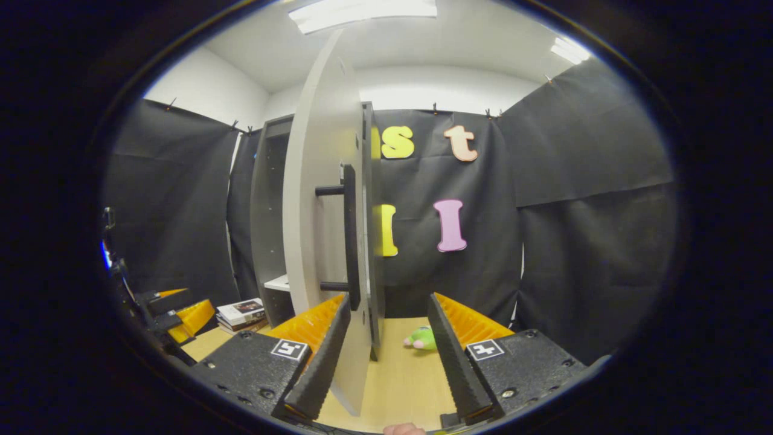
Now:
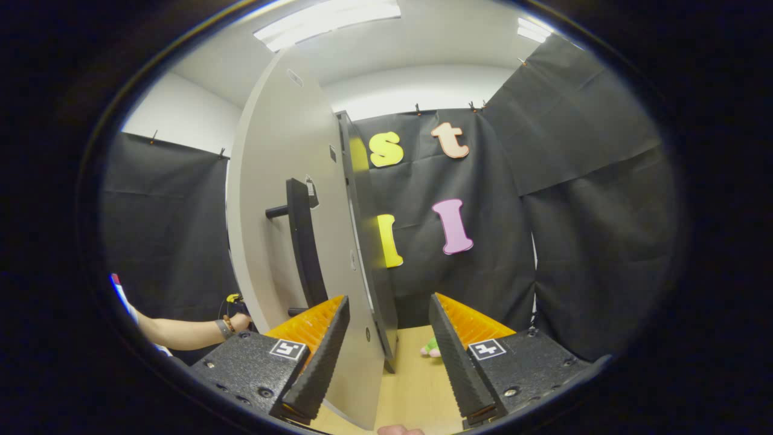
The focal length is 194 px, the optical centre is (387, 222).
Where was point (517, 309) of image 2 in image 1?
[498, 314]
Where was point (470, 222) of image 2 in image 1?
[467, 224]
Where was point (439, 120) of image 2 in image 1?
[454, 122]
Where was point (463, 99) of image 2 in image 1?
[481, 106]
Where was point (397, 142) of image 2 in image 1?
[410, 137]
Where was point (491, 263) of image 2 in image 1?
[480, 266]
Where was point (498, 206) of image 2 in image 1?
[496, 212]
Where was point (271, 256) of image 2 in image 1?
[315, 232]
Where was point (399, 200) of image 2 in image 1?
[403, 193]
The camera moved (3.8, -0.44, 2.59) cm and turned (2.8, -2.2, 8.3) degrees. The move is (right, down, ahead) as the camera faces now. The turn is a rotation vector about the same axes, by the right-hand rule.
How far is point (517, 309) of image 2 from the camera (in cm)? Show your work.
Same point in image 1: (498, 314)
Lens distortion: too large to triangulate
Depth by eye ≈ 88.0 cm
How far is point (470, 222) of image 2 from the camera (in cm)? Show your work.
Same point in image 1: (467, 224)
Lens distortion: small
Without the rotation = (467, 224) rotated by (-2.8, 2.2, -8.3) degrees = (476, 221)
Parallax in x = 476 − 470 = 6 px, too small to triangulate
Depth by eye ≈ 92.3 cm
